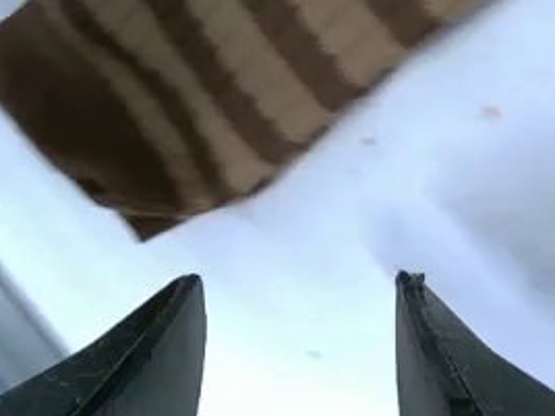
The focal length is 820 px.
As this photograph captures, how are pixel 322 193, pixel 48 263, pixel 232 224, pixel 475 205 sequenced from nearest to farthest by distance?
pixel 475 205
pixel 322 193
pixel 232 224
pixel 48 263

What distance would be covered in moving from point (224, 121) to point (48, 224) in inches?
4.87

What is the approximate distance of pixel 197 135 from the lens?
202mm

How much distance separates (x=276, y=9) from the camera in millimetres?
165

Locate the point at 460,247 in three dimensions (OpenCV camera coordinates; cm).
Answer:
(4.0, 0.9, 17.7)

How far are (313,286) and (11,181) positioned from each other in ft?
0.433

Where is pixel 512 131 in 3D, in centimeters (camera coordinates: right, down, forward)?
(4.5, -1.5, 15.4)

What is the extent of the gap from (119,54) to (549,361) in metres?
0.125

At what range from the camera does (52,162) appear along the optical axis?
8.17 inches

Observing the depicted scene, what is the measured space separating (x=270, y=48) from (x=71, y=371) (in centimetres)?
9.2

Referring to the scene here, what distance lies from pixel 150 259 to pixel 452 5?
14.9cm

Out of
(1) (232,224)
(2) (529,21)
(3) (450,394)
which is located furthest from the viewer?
(1) (232,224)

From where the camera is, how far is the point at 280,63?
0.172 metres

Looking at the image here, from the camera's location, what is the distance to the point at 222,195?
0.683ft

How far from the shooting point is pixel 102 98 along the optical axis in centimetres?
21.3

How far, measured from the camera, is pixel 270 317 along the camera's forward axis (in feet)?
0.774

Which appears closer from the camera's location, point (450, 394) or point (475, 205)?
point (450, 394)

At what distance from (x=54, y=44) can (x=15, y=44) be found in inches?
0.44

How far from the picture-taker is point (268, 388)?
0.257 metres

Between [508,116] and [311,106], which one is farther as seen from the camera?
[311,106]

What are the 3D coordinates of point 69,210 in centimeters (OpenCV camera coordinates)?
(-6.9, 0.1, 27.7)

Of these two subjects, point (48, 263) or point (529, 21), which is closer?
point (529, 21)

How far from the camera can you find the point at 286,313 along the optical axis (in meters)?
0.230
